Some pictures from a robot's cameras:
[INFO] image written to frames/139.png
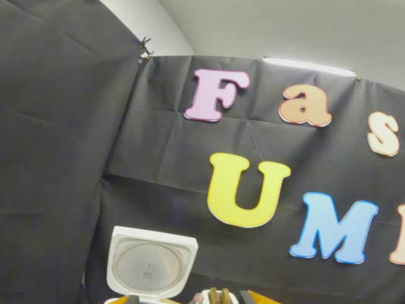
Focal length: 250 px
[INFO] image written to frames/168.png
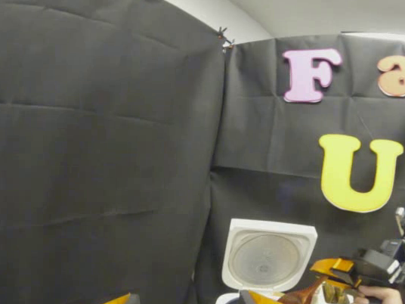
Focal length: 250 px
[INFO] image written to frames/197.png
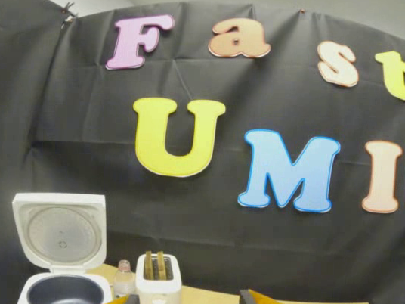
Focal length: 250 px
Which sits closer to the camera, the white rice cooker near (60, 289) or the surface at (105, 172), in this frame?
white rice cooker near (60, 289)

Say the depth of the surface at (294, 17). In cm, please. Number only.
85.6

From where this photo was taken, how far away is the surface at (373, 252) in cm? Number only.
73.6

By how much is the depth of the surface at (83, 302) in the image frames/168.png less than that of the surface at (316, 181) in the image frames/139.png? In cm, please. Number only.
33.3

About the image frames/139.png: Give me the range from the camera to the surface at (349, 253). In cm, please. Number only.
82.1

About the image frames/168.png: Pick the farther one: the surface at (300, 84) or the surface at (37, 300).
surface at (300, 84)

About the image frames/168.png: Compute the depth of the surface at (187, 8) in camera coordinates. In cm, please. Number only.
185.8

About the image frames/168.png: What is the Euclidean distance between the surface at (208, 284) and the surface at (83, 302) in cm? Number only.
68.2

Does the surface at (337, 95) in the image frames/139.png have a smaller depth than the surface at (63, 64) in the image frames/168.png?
no

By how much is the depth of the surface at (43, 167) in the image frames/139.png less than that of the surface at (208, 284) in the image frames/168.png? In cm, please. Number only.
28.1

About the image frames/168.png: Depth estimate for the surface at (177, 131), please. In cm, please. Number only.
107.6

